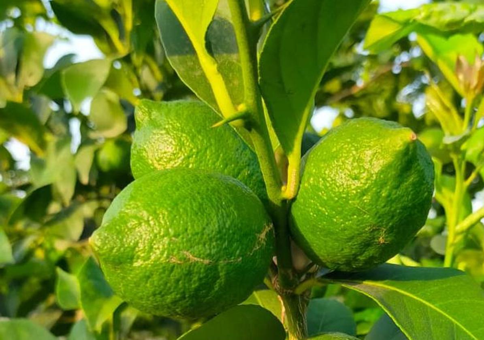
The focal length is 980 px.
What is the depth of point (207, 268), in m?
0.437
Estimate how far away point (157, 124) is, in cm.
48.8
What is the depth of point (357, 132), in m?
0.451
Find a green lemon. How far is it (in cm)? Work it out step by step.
Pixel: (184, 243)
Edges: (93, 247), (273, 239)
Span in the image = √((273 − 93)² + (247 − 239)²) = 180 px
Actual span ≈ 8.1 cm
Depth = focal length × actual span ÷ span in the image = 980 × 8.1 ÷ 180 = 44.1 cm
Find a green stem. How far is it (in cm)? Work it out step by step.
Pixel: (454, 210)
Edges: (447, 266), (459, 158)
Span in the image = √((459 − 447)² + (266 − 158)²) = 109 px
Actual span ≈ 7.2 cm
Depth = focal length × actual span ÷ span in the image = 980 × 7.2 ÷ 109 = 64.7 cm
